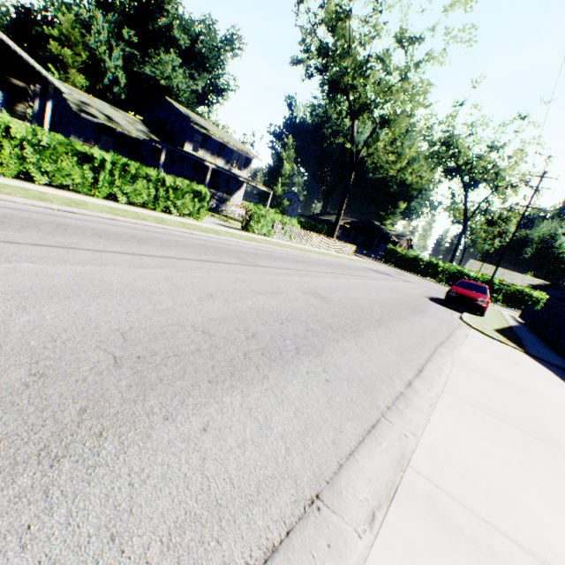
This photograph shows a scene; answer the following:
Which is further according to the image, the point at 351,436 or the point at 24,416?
the point at 351,436

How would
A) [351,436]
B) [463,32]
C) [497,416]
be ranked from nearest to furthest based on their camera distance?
[351,436] → [497,416] → [463,32]

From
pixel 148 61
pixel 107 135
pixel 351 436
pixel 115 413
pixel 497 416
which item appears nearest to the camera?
pixel 115 413

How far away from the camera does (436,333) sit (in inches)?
298

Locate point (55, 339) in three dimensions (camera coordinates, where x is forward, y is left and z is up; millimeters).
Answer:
(2418, 1946, -487)

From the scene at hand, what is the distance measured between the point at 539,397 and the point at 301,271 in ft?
23.2

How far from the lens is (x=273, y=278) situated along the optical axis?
25.1 ft

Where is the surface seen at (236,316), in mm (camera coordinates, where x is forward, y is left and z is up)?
(4199, 689, -505)

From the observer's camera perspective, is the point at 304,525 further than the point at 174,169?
No

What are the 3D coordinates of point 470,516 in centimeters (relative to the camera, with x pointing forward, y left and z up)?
(199, -132, -165)

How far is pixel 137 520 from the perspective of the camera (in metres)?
1.36

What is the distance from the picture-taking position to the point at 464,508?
6.70ft

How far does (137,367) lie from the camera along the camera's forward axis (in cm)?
241

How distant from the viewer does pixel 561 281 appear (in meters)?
65.7

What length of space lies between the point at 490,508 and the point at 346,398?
1.32 m

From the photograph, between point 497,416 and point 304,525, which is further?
point 497,416

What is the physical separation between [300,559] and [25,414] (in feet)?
5.76

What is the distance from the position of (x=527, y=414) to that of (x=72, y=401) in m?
5.47

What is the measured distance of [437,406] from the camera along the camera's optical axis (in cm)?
347

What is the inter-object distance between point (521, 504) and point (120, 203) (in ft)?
44.6

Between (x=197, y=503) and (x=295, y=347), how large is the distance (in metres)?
2.39

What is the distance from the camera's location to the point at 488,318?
15.0 meters

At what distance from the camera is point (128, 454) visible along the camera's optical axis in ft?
5.43
